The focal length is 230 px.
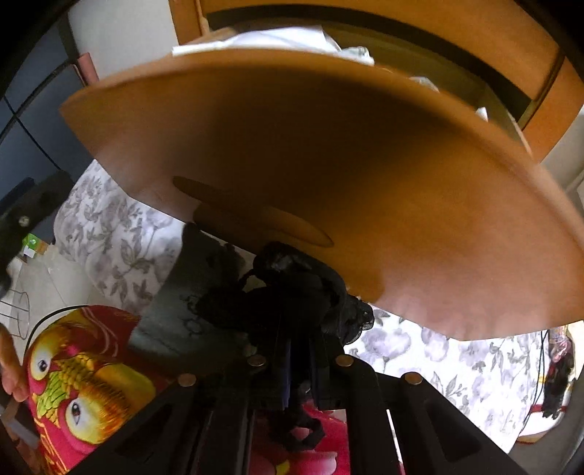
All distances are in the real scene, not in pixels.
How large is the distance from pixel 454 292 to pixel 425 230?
50 mm

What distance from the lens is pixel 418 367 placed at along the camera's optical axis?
0.250m

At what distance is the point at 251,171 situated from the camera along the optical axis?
0.077 meters

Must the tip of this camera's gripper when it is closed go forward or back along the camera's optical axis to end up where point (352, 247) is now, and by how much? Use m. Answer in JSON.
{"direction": "back", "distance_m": 0.032}

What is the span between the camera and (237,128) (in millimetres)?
58

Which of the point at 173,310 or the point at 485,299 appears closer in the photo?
the point at 485,299

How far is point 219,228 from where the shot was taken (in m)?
0.156

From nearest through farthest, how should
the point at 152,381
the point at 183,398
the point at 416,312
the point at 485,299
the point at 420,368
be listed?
the point at 183,398 → the point at 485,299 → the point at 152,381 → the point at 416,312 → the point at 420,368

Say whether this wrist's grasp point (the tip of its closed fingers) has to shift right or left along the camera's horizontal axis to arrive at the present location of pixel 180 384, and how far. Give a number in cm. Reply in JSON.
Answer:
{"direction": "left", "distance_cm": 4.1}

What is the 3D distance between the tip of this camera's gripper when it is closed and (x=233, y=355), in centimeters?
7.3

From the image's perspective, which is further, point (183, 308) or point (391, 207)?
point (183, 308)

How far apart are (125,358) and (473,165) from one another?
199 mm

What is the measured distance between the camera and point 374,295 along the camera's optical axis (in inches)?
5.47

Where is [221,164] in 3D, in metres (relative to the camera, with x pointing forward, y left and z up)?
(0.080, 0.030, 0.037)

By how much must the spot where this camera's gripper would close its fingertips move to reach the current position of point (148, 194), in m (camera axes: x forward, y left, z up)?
(0.027, 0.127, 0.090)

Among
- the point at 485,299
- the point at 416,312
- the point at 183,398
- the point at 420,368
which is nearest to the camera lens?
the point at 183,398

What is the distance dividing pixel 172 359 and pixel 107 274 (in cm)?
29.9

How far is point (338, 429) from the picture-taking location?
12.9 cm

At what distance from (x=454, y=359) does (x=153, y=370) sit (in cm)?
36.9

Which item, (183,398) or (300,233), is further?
(300,233)

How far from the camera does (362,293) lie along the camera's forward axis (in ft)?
0.476

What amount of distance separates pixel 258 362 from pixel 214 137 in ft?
0.266

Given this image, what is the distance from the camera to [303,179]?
0.070m

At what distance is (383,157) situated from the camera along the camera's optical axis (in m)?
0.048

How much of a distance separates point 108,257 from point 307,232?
0.404 meters

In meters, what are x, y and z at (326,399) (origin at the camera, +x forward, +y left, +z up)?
(0.061, -0.010, -0.045)

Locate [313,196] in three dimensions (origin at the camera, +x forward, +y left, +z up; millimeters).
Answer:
(76, -6, 21)
